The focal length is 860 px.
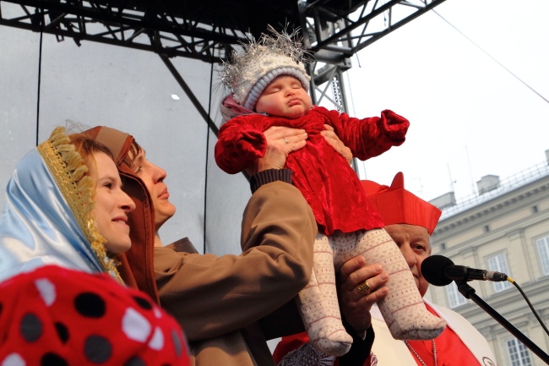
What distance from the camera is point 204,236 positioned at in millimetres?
4938

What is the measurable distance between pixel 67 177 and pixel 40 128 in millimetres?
2923

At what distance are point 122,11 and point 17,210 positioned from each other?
378 centimetres

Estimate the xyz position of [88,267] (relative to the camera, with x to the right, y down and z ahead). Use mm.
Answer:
(-412, 187, 1894)

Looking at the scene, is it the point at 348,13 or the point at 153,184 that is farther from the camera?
the point at 348,13

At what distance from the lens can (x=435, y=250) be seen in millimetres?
25094

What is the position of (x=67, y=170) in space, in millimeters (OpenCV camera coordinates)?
(-491, -30, 2027)

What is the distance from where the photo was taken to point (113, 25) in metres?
5.34

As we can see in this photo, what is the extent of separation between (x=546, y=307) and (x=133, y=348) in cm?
2186

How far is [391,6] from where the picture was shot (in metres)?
6.11

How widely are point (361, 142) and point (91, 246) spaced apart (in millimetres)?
1343

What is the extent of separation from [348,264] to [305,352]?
401mm

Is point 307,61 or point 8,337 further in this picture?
point 307,61

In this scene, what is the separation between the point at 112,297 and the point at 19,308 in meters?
0.12

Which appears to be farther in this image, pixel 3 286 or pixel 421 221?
pixel 421 221

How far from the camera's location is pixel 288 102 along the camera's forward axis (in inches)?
116

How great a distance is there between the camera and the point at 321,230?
2.71 metres

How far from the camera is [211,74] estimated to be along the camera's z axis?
18.4 feet

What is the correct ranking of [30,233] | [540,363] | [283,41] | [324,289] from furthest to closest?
1. [540,363]
2. [283,41]
3. [324,289]
4. [30,233]

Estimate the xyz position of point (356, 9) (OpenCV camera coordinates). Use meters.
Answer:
(0.60, -1.28, 6.33)

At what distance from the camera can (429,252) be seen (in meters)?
4.00

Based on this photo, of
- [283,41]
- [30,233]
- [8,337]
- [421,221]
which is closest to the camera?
[8,337]

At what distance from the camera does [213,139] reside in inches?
208
